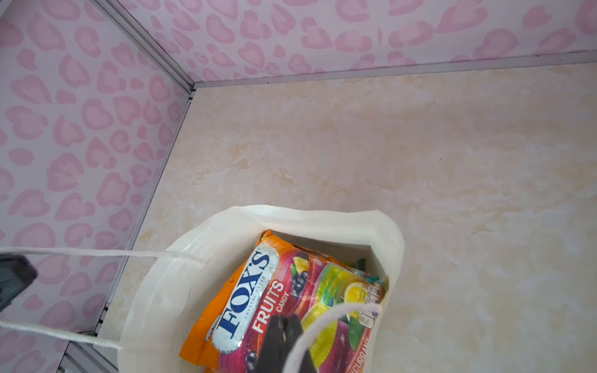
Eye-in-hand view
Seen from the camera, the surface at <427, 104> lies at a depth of 47.3 cm.
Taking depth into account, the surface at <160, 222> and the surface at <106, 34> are 45.9 cm apart.
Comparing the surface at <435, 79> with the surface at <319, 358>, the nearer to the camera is the surface at <319, 358>.
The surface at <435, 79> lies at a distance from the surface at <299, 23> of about 28.6 cm.
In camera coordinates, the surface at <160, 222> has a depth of 60.8 cm.
